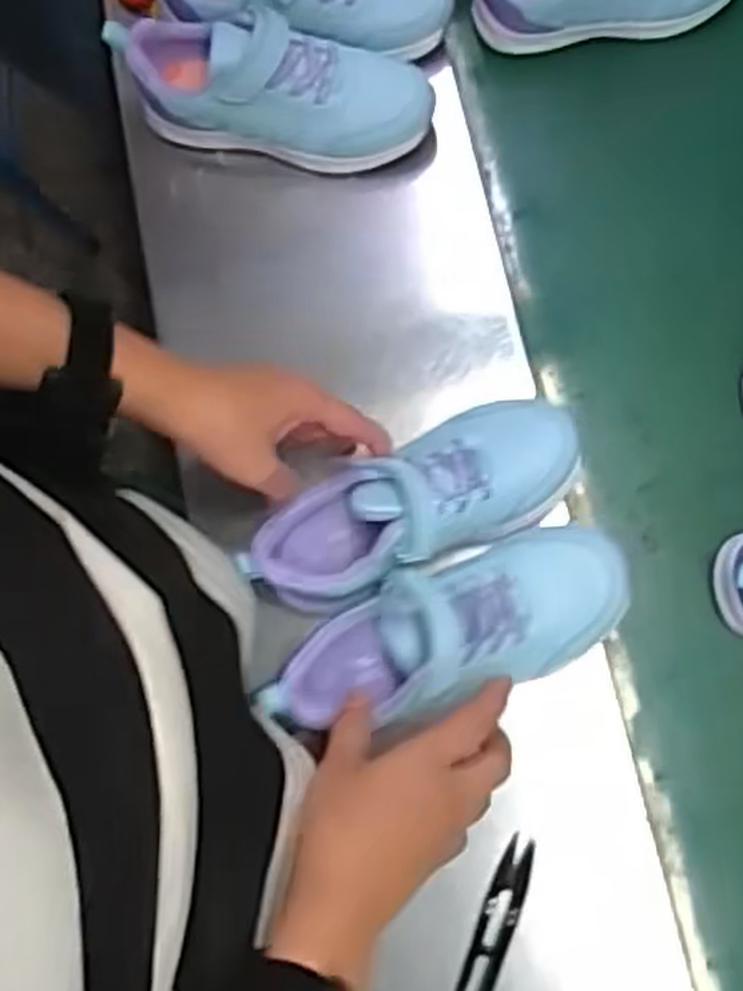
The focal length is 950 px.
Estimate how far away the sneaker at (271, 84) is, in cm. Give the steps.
Edges: (113, 51), (434, 114)
True size across the line of sight ≈ 22.3 cm
Size in pixels = √((434 − 113)² + (114 − 51)²) = 327 px
Depth = focal length × true size ÷ size in pixels = 950 × 22.3 ÷ 327 = 64.8 cm
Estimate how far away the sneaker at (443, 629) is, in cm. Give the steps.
Edges: (260, 707), (626, 566)
True size across the line of sight ≈ 22.4 cm
Size in pixels = √((626 − 260)² + (707 − 566)²) = 392 px
Depth = focal length × true size ÷ size in pixels = 950 × 22.4 ÷ 392 = 54.3 cm
